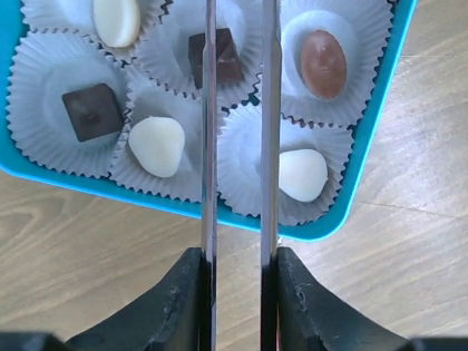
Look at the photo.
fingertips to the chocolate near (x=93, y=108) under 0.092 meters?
No.
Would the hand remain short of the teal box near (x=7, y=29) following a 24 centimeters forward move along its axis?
No.
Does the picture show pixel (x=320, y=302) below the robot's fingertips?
Yes.
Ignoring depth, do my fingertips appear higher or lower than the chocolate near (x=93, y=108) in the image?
Lower.
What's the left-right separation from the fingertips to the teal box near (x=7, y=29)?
Left: 11.1 centimeters.
